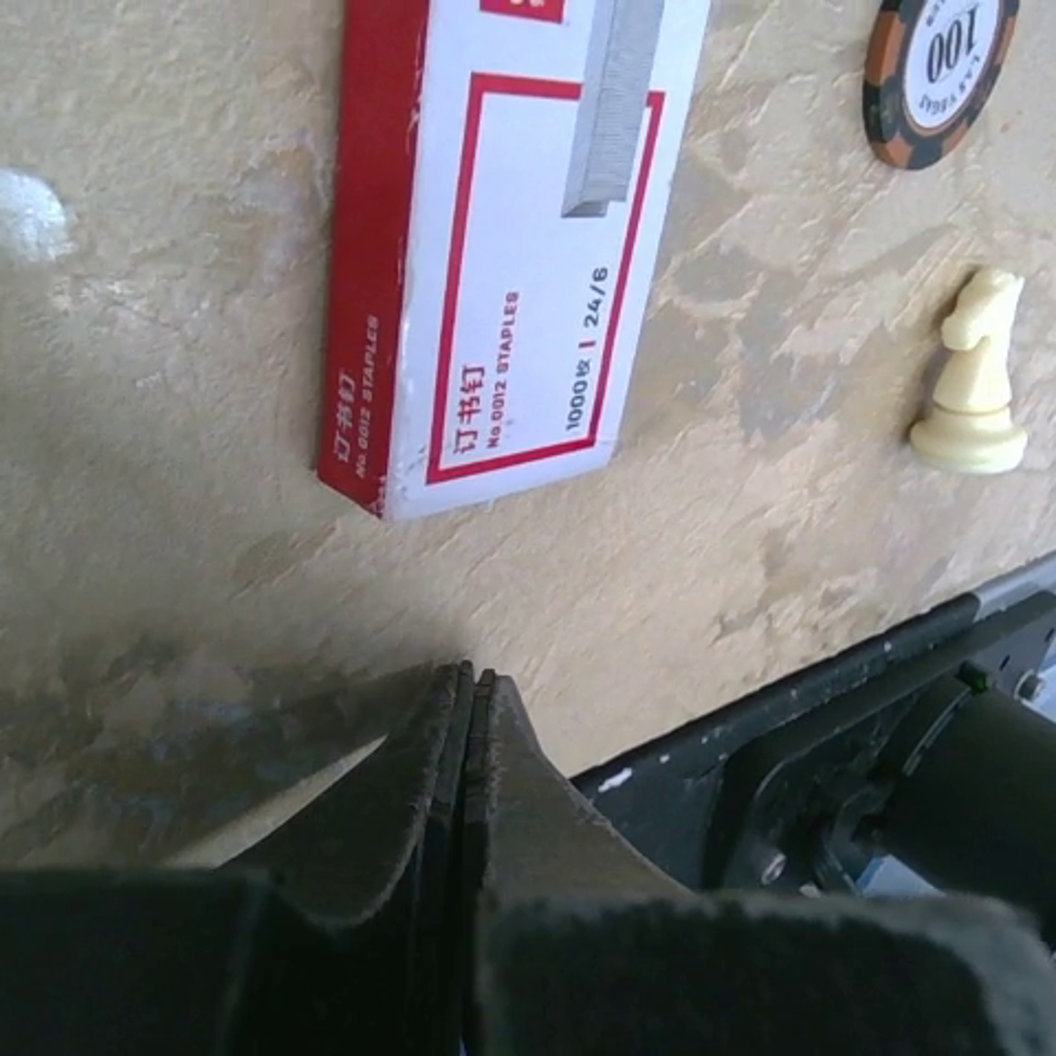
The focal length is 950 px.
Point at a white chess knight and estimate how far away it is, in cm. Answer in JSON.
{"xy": [966, 434], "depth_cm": 20.7}
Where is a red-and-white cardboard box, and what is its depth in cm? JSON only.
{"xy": [487, 287], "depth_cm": 9.9}
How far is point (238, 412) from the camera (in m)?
0.104
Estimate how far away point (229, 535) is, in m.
0.111
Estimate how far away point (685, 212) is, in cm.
13.7
